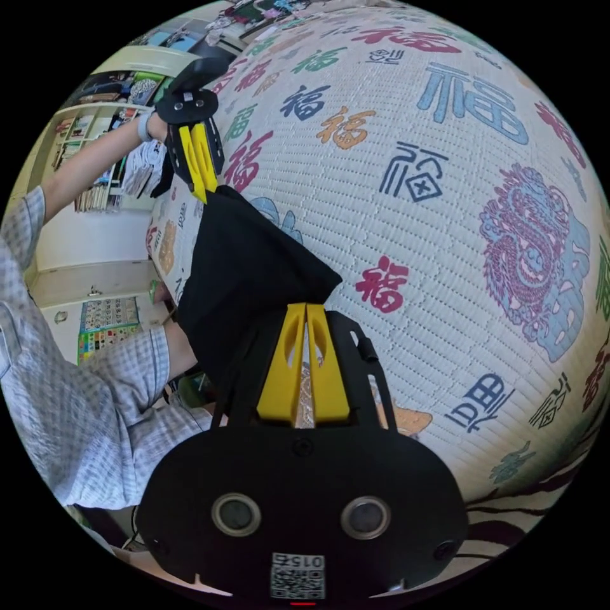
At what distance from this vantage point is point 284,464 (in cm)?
3.9

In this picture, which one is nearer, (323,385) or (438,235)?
(323,385)

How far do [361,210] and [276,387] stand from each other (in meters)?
0.154

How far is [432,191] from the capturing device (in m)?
0.105

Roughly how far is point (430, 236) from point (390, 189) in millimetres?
53

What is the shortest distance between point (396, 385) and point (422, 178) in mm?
186

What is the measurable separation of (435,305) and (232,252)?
0.243 metres

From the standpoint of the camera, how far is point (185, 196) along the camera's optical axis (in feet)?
1.122

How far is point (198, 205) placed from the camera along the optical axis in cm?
30.2

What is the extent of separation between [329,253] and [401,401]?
0.162 m

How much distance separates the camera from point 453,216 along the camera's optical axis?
0.331 feet

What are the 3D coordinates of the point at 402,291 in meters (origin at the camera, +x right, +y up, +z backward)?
(0.081, 0.015, -0.136)

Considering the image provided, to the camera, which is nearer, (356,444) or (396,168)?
(356,444)

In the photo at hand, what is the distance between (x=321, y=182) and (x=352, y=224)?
0.060m

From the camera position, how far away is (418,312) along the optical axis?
131mm

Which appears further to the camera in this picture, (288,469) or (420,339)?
(420,339)

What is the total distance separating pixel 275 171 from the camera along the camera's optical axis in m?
0.183

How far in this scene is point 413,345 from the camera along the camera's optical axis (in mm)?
136

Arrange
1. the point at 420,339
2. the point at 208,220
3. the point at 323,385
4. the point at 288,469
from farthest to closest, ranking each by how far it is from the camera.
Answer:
the point at 208,220 → the point at 420,339 → the point at 323,385 → the point at 288,469

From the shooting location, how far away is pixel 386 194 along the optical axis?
4.99 inches

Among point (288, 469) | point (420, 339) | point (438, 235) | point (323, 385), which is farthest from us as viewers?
point (420, 339)

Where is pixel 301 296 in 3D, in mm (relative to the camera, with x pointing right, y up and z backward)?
(-5, 14, -191)

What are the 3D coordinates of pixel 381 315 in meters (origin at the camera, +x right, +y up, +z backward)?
(0.067, -0.005, -0.149)
